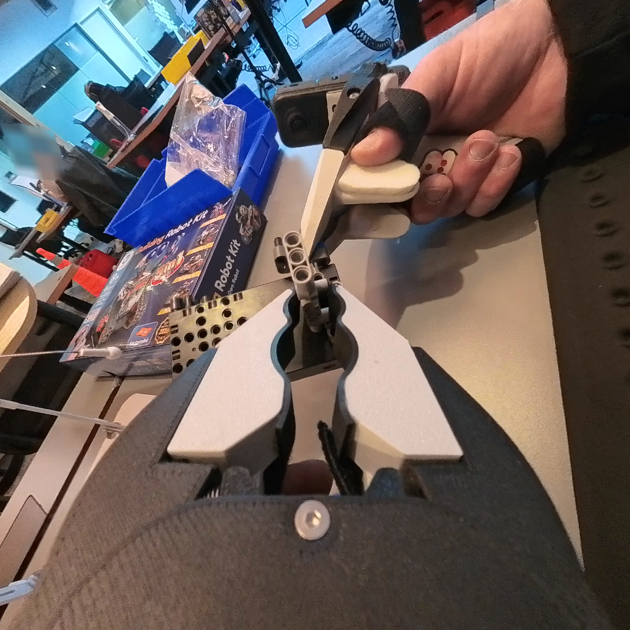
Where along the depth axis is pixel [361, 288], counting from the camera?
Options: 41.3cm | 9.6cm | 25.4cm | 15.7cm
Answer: 25.4cm
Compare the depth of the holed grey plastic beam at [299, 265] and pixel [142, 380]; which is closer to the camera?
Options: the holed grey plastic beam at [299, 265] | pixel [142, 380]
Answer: the holed grey plastic beam at [299, 265]
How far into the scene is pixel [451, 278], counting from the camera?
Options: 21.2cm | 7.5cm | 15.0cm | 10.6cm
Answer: 21.2cm
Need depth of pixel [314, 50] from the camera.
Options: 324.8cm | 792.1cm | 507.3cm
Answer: 324.8cm
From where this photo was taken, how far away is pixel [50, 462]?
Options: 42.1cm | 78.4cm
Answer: 42.1cm
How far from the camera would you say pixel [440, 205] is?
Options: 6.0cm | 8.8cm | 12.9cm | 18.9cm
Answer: 18.9cm
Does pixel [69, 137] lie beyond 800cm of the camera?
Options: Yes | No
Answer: No
